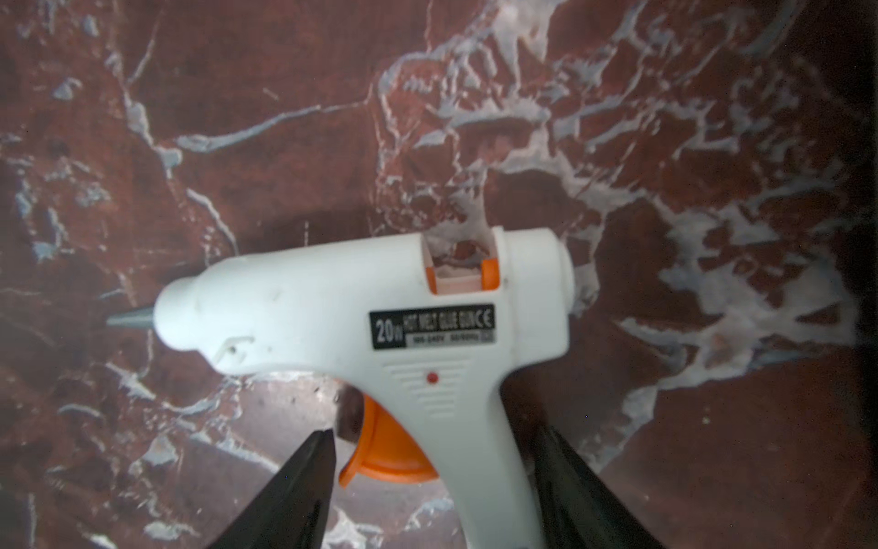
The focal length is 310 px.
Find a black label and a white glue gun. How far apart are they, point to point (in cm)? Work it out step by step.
Black label: at (464, 325), depth ≈ 7.0 cm
White glue gun: at (352, 311), depth ≈ 7.2 cm
Offset in the image plane ≈ 2.6 cm
Depth offset = 7.2 - 7.0 = 0.2 cm
Total distance = √(offset in the image plane² + depth offset²) = √(2.6² + 0.2²) = 2.6 cm
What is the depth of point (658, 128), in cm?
8.1
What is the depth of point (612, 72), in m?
0.080
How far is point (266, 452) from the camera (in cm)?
10.7
